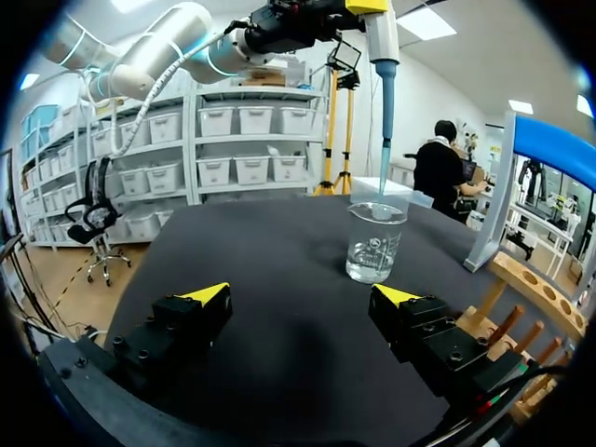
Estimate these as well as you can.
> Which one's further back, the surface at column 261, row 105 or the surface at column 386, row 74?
surface at column 261, row 105
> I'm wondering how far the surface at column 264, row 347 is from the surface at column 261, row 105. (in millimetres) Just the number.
2076
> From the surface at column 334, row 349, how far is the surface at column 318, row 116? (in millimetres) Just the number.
1974
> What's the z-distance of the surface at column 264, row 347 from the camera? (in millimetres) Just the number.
133
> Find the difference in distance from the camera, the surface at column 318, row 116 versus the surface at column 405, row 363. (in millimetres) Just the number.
1653
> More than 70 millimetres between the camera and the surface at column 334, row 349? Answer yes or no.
Yes
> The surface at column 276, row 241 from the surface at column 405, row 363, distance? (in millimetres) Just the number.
242
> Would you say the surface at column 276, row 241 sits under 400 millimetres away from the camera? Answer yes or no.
Yes
